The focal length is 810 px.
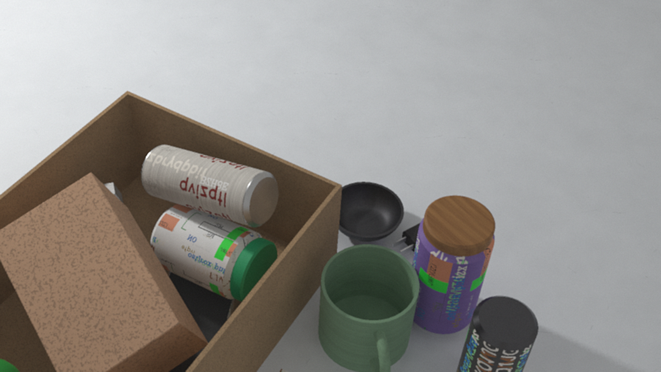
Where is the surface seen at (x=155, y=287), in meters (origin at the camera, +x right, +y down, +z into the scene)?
(-0.144, 0.083, 0.664)

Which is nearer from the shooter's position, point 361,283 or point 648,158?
point 361,283

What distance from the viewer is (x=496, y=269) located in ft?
2.821

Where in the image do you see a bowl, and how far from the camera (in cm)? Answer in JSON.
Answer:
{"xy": [369, 211], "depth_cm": 90.4}

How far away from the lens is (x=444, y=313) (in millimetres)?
768

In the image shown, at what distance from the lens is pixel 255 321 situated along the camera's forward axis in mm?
705

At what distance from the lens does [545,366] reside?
779 mm

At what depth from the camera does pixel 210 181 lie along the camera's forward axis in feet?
2.456

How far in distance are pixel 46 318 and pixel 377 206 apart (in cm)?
38.3

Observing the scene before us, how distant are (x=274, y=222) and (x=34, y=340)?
0.263 metres

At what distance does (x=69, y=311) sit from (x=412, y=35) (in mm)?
667

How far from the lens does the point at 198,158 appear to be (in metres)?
0.773

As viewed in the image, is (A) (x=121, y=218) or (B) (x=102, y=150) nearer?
(A) (x=121, y=218)

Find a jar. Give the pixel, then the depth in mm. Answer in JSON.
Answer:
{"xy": [212, 251], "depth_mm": 758}

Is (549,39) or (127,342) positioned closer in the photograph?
(127,342)

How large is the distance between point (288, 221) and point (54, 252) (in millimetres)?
247

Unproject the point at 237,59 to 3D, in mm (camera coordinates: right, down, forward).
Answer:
(-126, -171, 1093)

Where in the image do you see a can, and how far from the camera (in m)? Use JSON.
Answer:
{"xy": [210, 184], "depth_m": 0.748}

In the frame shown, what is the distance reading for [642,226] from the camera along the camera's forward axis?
35.87 inches

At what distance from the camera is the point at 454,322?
2.560ft
